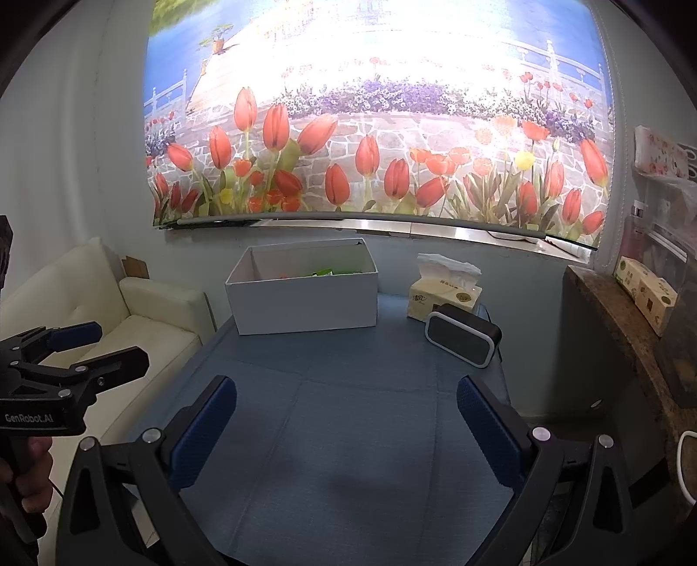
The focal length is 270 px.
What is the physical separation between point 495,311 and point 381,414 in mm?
515

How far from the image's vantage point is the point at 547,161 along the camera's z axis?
429 millimetres

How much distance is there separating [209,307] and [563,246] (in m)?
1.299

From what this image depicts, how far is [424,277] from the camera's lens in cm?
53.6

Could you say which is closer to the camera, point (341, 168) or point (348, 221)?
point (341, 168)

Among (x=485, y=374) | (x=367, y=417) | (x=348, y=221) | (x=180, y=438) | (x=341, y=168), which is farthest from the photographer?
(x=348, y=221)

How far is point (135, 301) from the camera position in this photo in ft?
3.386

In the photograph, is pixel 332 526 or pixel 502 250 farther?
pixel 502 250

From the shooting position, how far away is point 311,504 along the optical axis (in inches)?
9.67

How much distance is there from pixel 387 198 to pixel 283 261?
0.986 ft

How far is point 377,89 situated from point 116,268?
1.463 metres

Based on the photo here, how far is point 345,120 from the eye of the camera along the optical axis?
20.48 inches

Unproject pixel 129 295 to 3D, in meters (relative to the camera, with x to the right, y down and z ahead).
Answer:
(-1.086, -0.026, 1.035)

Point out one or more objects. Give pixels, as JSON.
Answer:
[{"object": "green packets", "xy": [324, 272]}]

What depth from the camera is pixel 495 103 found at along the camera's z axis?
1.320ft

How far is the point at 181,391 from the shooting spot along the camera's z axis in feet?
1.270

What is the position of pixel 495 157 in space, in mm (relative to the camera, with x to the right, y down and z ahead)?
(341, -321, 471)

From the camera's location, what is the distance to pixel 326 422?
1.151ft
